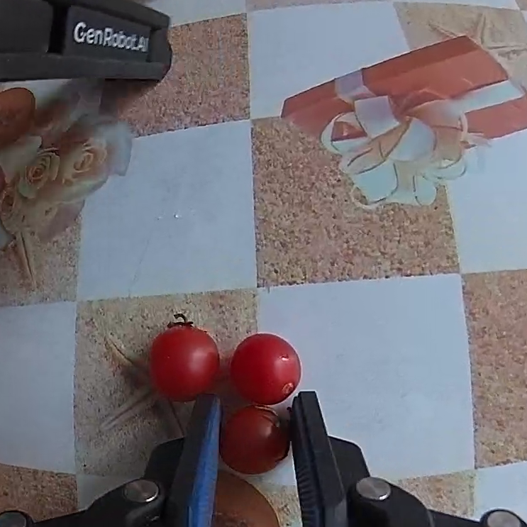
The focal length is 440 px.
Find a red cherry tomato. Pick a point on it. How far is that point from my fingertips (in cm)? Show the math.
Where the fingertips would meet: at (256, 419), depth ≈ 12.9 cm
Red cherry tomato: at (265, 363), depth ≈ 11.7 cm
Forward = object depth - fingertip depth = 11.7 - 12.9 = -1.2 cm
Right of the fingertips ≈ 0.2 cm
Down from the fingertips ≈ -1.9 cm
Total distance = sqrt(forward^2 + right^2 + down^2) = sqrt((-1.2)^2 + 0.2^2 + (-1.9)^2) = 2.3 cm
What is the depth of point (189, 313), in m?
0.14
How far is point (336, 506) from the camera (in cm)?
7.2
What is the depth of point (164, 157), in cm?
15.6
